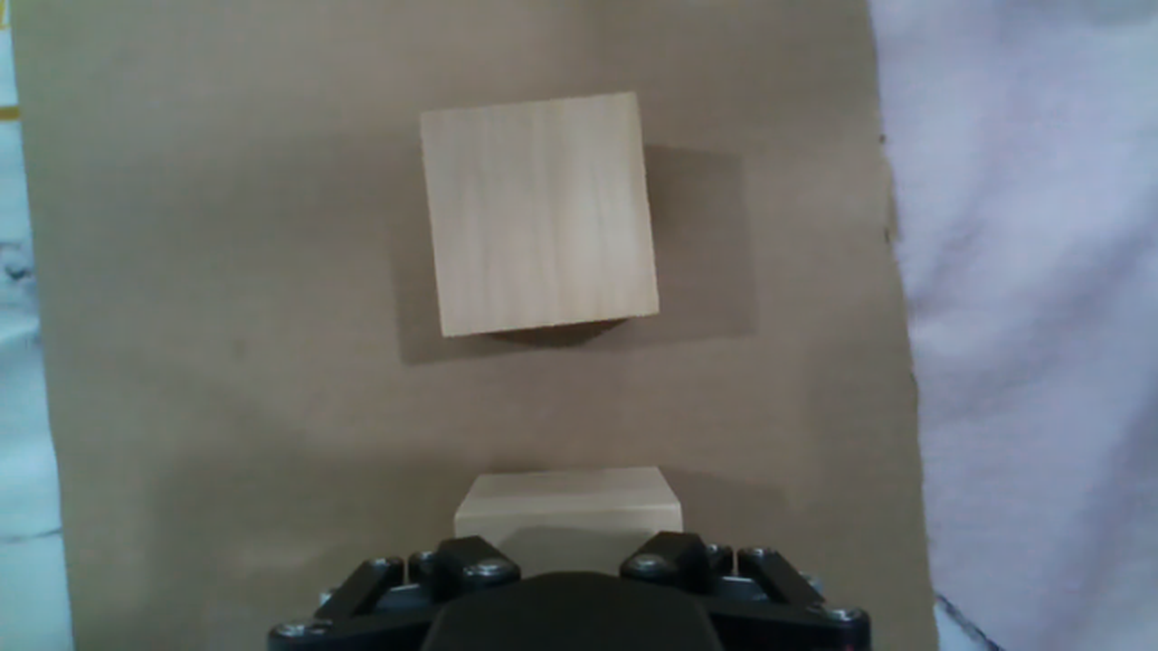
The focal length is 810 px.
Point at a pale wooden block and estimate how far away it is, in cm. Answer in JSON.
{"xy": [536, 188], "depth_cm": 21.9}
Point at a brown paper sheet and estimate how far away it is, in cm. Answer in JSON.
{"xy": [279, 424], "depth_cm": 27.5}
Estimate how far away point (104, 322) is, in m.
0.275
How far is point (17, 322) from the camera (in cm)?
27.6
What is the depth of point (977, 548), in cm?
28.8
